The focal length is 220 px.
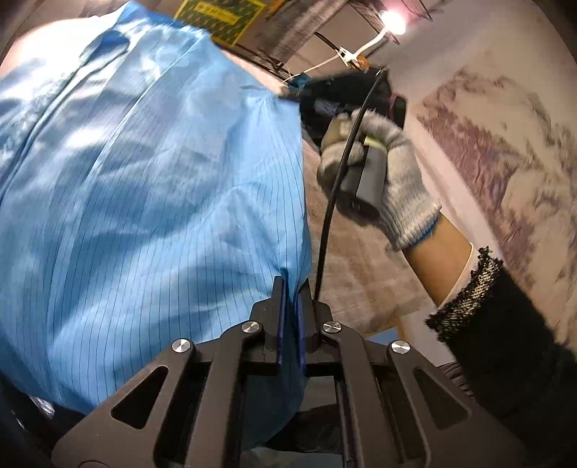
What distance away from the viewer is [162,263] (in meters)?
0.119

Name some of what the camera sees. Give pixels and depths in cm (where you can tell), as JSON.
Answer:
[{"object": "grey knit glove", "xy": [389, 180]}, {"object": "light blue pinstriped garment", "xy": [144, 187], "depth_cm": 14.5}, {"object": "black cable", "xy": [331, 201]}]

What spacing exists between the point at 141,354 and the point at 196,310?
42mm

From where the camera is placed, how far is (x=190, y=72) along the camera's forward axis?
0.259 m

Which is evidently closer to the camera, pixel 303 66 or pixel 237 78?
pixel 237 78

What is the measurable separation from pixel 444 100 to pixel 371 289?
129.9cm

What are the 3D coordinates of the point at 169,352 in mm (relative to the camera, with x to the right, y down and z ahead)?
(-42, 43, 60)

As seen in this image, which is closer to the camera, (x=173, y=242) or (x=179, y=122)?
(x=173, y=242)

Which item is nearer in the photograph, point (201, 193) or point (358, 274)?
point (201, 193)

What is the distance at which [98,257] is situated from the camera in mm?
103

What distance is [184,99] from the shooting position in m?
0.224

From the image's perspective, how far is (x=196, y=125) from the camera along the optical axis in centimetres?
21.0

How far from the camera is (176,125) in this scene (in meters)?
0.195

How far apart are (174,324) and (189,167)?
0.133m

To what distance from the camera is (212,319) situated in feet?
0.363

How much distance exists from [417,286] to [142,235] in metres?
0.527

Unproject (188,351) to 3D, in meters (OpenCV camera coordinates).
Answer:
(-0.035, 0.042, 0.062)

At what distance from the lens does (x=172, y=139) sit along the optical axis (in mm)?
183
